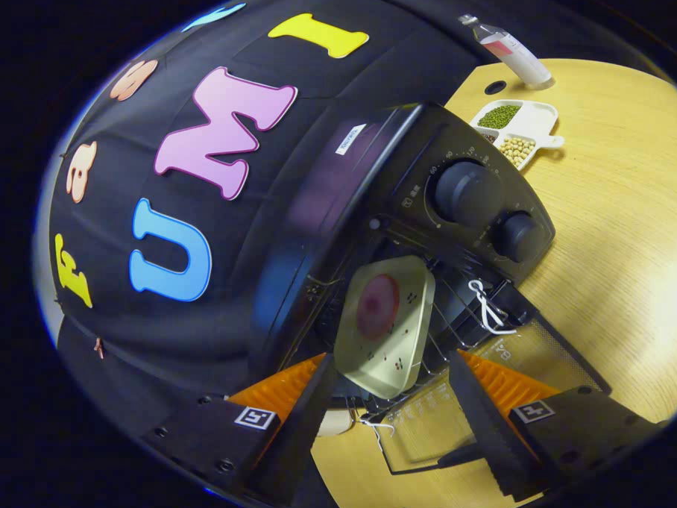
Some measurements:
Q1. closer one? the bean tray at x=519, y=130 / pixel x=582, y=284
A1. Pixel x=582, y=284 is the nearer one.

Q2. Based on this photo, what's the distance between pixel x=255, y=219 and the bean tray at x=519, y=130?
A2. I'd say 610 mm.

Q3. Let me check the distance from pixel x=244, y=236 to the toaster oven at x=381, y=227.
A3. Straight line: 591 mm.

